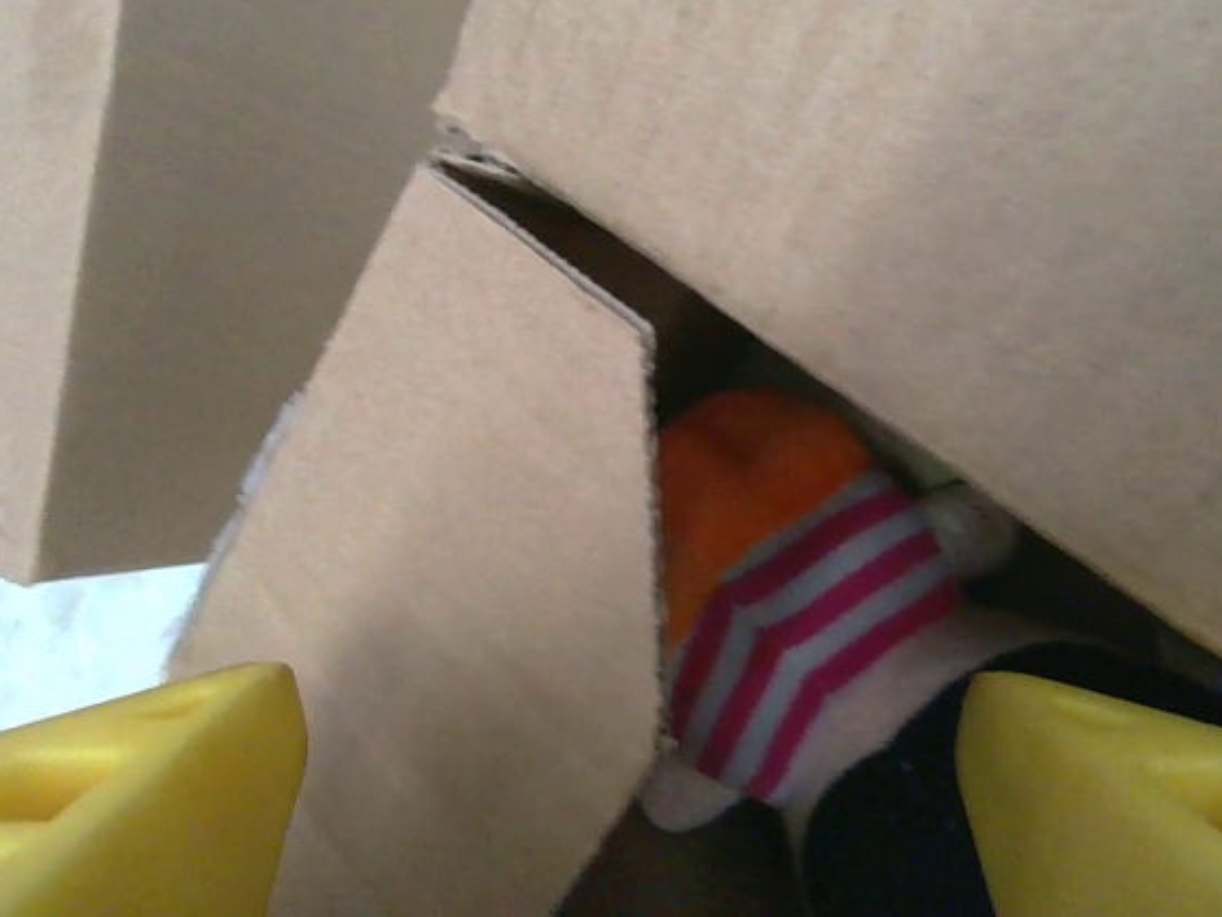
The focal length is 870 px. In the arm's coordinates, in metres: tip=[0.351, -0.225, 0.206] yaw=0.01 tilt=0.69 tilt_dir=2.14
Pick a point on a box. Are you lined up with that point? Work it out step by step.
Box: pixel (220, 49)
Going straight down, the gripper lands at: (630, 712)
Gap right in the image ≈ -0.122 m
Gap up in the image ≈ 0.124 m
Image right, in the arm's axes = (cos(yaw), sin(yaw)) = (cos(0.01), sin(0.01)) = (1.000, 0.010)
Image up, in the arm's axes = (-sin(yaw), cos(yaw)) = (-0.010, 1.000)
Move = gap right × image right + gap up × image up = -0.122 × (1.000, 0.010) + 0.124 × (-0.010, 1.000) = (-0.123, 0.123) m
Target = tip + move = (0.351, -0.225) + (-0.123, 0.123) = (0.228, -0.102) m
Distance to move = √((-0.123)² + 0.123²) = 0.174 m
Lined up (within 0.02 m)? 0.174 ≥ 0.02, so no
